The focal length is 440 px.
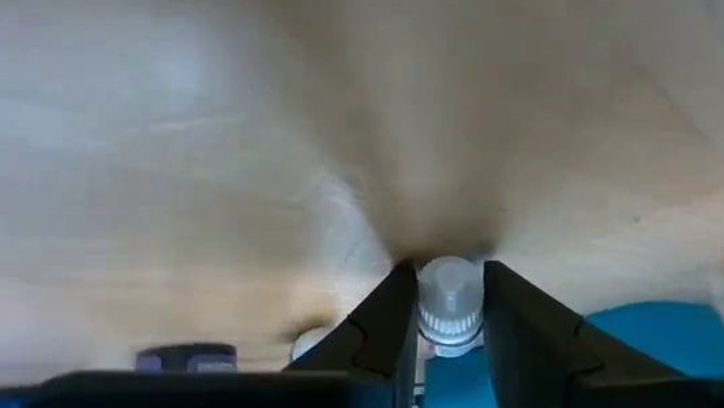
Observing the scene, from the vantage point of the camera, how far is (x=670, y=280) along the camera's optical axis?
0.144m

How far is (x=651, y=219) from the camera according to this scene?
0.096m

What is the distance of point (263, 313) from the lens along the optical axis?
0.441 ft

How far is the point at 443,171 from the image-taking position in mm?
70

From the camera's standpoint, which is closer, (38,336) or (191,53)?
(191,53)

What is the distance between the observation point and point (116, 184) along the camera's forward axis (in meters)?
0.070

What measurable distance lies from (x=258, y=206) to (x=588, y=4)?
5.9cm

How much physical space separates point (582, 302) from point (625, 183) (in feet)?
0.295

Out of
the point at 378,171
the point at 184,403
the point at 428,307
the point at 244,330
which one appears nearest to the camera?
the point at 184,403

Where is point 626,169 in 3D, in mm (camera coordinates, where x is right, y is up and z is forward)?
(46, 6, 74)

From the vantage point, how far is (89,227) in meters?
0.081

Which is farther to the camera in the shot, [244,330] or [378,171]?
[244,330]

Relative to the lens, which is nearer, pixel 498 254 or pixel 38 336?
pixel 498 254

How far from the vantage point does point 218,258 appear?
0.099 meters

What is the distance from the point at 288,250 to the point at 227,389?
0.061 metres

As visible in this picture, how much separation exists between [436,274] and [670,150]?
0.048 metres

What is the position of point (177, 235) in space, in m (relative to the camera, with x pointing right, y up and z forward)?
(-0.035, -0.006, 0.088)

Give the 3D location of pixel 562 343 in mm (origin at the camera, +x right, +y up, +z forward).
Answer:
(30, -21, 63)

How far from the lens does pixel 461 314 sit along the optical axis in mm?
89

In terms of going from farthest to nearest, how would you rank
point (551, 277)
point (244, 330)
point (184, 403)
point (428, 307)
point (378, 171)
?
point (244, 330)
point (551, 277)
point (428, 307)
point (378, 171)
point (184, 403)

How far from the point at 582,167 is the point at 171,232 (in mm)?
75

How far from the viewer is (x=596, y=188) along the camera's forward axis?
0.079m

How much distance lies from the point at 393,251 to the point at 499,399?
37mm
